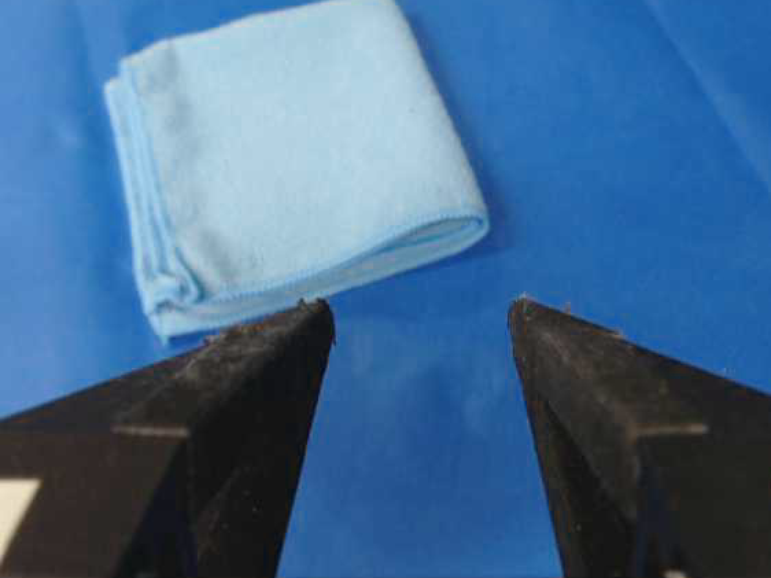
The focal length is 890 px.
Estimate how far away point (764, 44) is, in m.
0.427
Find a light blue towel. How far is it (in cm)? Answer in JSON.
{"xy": [297, 169], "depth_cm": 38.9}
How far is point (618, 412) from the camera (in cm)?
9.4
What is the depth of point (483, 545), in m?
0.317
